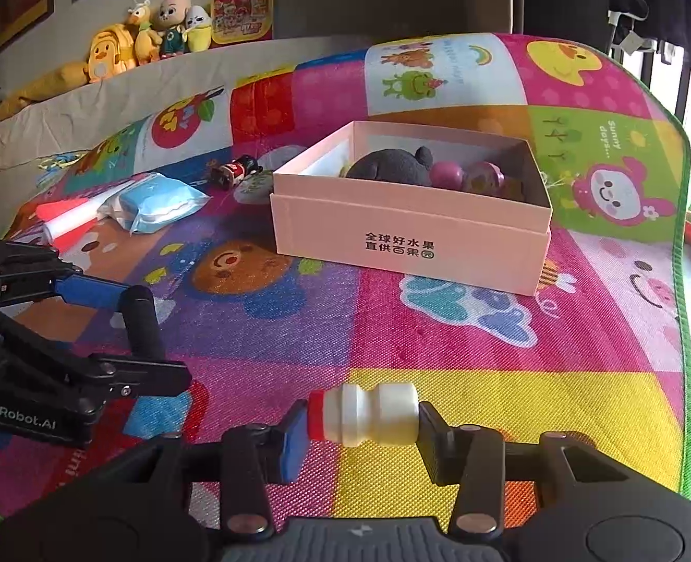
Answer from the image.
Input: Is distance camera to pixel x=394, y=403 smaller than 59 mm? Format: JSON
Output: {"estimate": false}
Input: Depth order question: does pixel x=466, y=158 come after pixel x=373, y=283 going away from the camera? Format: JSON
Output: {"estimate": true}
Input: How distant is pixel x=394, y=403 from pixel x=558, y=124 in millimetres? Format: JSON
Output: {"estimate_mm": 443}
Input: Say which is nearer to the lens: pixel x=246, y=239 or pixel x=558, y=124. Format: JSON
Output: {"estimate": "pixel x=246, y=239"}
